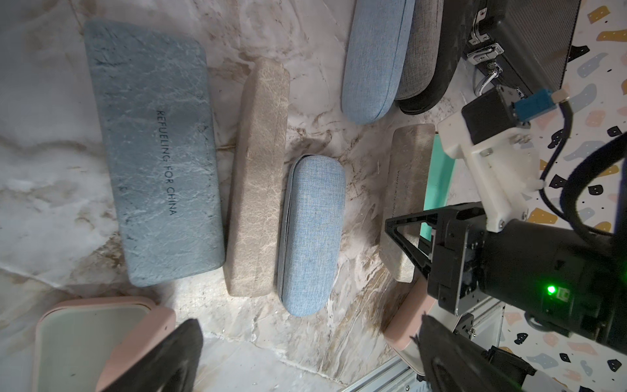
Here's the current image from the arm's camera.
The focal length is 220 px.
What is the depth value of the slate-blue case at 152,152? Round it. Reply in plain English. -> Estimated at 15 cm.
In this picture, how far from the camera is the taupe case at 257,176? Round it. Reply in plain English. -> Roughly 15 cm from the viewpoint.
Depth estimate for the spot at 183,137, please. Round it. Reply in plain English. -> Around 16 cm.
Need depth of the spot at 61,132 from the camera. Round it. Reply in plain English. -> The depth is 15 cm.
nearer the camera? the spot at 318,21 or the spot at 508,98
Reply in plain English. -> The spot at 508,98, by the look of it.
If I'm looking through this camera, how far away is the spot at 70,187? Round it. Reply in plain English. -> Maybe 15 cm.
